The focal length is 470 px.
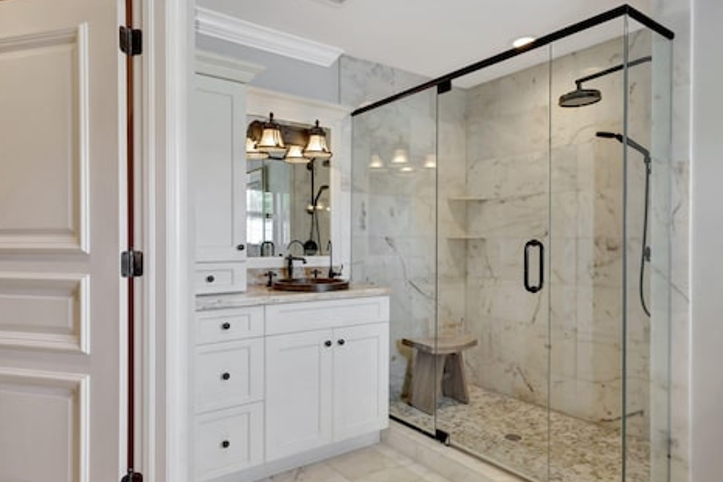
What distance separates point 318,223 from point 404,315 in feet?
2.83

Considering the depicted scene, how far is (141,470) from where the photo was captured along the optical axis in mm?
1684

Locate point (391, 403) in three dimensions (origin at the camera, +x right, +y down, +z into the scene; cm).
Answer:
(21, 110, 321)

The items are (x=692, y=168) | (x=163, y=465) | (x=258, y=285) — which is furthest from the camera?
(x=258, y=285)

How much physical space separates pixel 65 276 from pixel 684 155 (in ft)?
8.23

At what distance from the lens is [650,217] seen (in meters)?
2.04

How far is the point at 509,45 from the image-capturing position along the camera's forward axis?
316 cm

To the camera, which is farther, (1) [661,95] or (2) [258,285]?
(2) [258,285]

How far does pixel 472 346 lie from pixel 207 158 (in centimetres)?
210

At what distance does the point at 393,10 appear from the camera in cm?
264

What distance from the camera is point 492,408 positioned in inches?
125

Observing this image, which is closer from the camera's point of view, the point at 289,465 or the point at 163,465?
the point at 163,465

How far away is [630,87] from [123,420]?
2.40 metres

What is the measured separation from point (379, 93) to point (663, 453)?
9.11 ft

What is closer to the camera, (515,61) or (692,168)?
(692,168)

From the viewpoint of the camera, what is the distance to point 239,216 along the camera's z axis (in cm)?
254

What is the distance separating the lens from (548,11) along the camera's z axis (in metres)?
2.66

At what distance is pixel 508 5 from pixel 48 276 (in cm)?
260

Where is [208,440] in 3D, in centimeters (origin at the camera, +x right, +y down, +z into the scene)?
(-71, 93, 222)

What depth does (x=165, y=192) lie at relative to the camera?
64.7 inches

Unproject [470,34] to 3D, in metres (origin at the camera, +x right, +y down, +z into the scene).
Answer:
(0.71, -1.34, 3.00)

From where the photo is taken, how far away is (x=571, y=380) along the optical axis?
2829 mm

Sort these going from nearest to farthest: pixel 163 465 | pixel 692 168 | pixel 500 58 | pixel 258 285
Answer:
pixel 163 465
pixel 692 168
pixel 500 58
pixel 258 285
